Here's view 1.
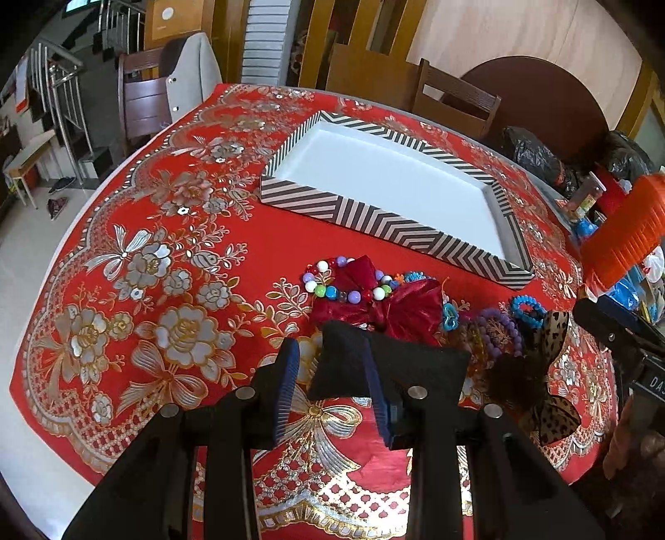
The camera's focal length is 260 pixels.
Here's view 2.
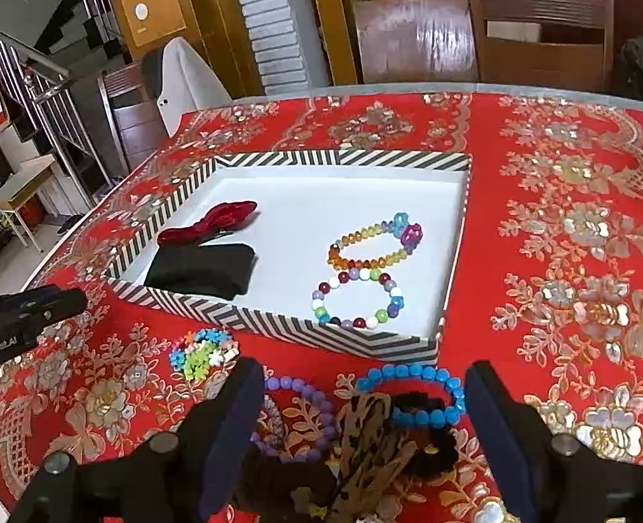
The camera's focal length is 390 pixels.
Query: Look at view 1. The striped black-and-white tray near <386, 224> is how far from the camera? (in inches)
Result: 9.4 inches.
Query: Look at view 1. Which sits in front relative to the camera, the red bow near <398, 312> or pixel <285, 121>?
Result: The red bow near <398, 312>.
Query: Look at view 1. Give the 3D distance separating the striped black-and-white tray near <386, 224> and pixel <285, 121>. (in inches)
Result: 12.0 inches.
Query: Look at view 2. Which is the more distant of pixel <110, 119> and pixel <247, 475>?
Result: Pixel <110, 119>.
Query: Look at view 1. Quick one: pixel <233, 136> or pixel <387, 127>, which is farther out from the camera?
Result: Pixel <387, 127>.
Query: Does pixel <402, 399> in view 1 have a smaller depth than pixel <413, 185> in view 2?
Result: Yep.
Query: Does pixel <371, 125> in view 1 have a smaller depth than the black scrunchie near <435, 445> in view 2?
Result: Nope.
